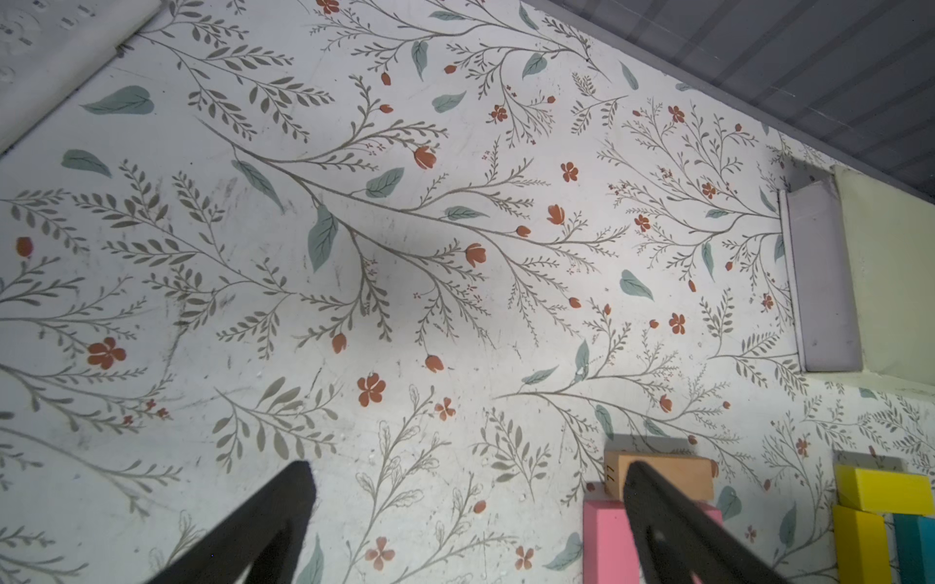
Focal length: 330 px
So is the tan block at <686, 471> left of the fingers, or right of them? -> Right.
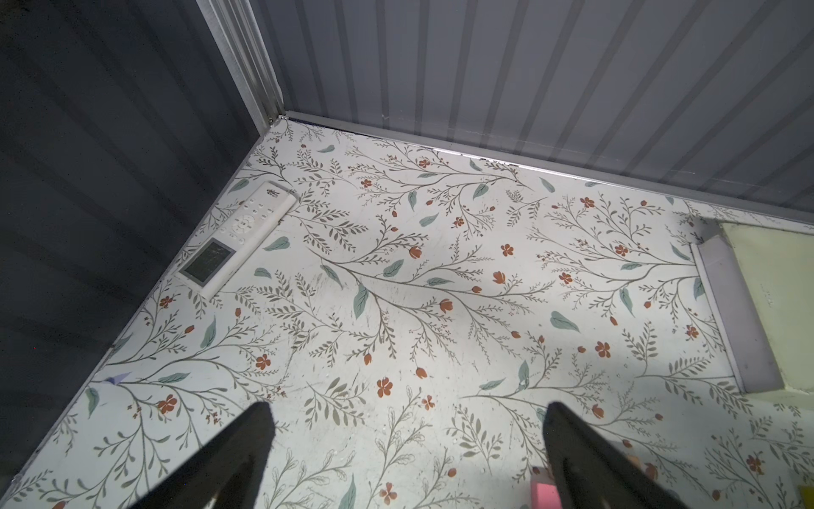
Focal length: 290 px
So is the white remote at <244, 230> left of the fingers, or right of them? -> Left.
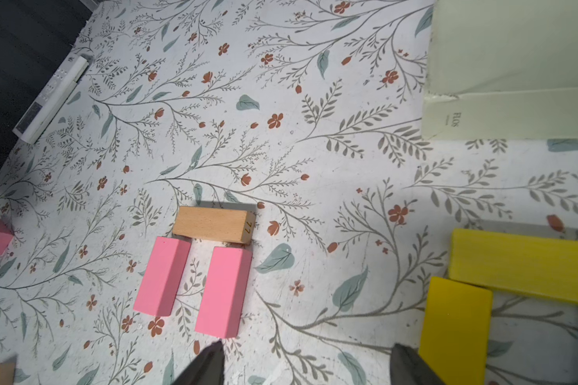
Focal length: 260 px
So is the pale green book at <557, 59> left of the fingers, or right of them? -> Right.
